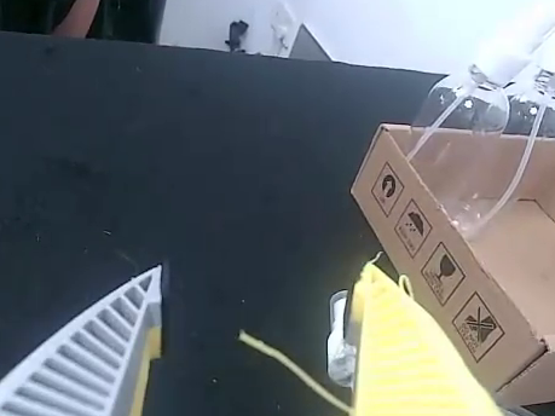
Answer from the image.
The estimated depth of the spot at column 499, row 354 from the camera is 24.5 cm.
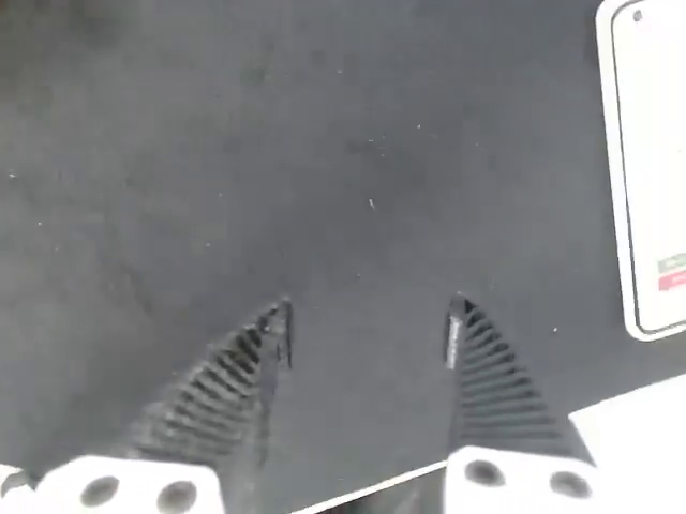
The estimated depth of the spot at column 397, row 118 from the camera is 20.3 cm.
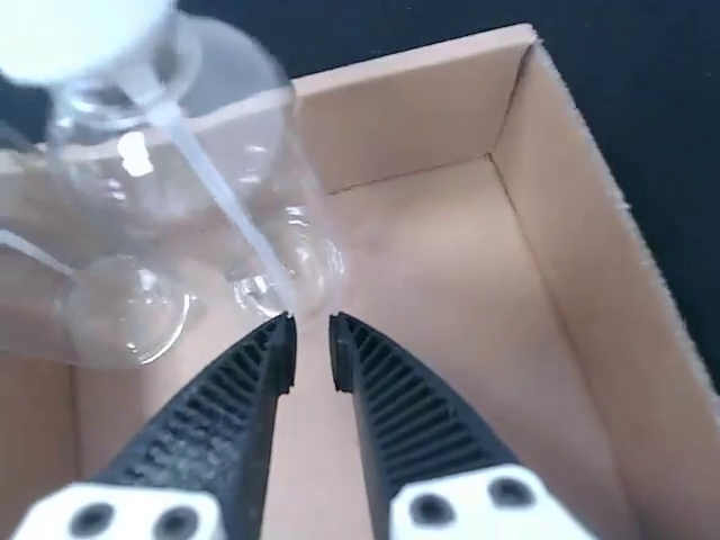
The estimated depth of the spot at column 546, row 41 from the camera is 17.8 cm.
